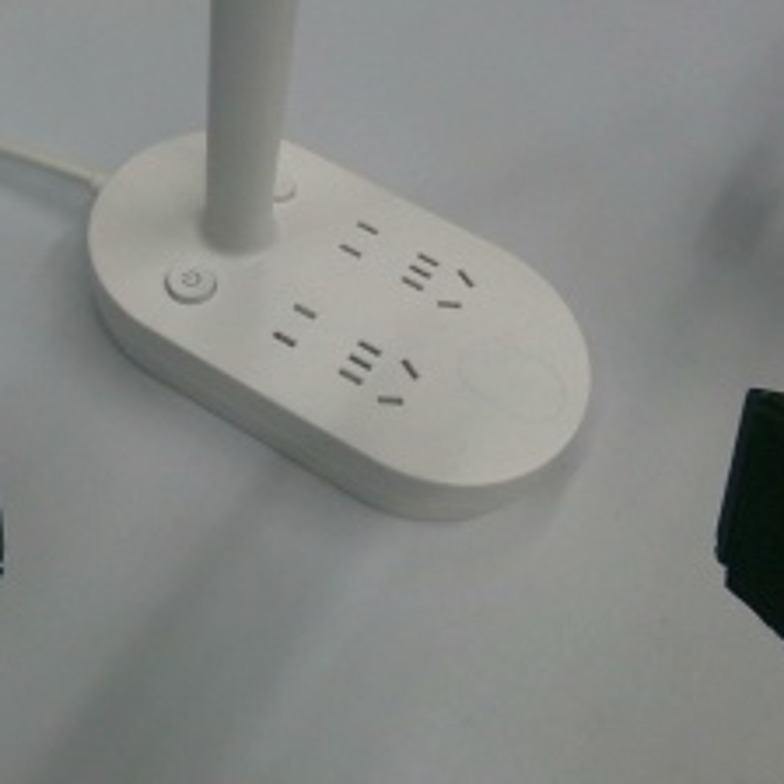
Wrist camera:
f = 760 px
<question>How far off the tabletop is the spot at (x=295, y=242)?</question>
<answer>Its height is 3 centimetres.</answer>
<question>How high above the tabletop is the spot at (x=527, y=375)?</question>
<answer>Its height is 3 centimetres.</answer>
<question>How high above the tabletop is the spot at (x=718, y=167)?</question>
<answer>Its height is 0 centimetres.</answer>
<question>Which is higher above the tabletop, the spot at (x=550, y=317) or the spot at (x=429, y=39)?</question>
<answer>The spot at (x=550, y=317) is higher.</answer>
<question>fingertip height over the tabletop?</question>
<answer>The drop is 13 centimetres.</answer>
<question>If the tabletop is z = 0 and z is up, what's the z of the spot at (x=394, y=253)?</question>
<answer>It's 3 centimetres up.</answer>
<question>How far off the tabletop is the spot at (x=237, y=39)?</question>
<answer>It's 11 centimetres up.</answer>
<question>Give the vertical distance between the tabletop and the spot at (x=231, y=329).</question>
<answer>It's 3 centimetres up.</answer>
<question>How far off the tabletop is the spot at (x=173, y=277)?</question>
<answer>It's 3 centimetres up.</answer>
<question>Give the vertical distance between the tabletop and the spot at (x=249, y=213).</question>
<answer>Its height is 5 centimetres.</answer>
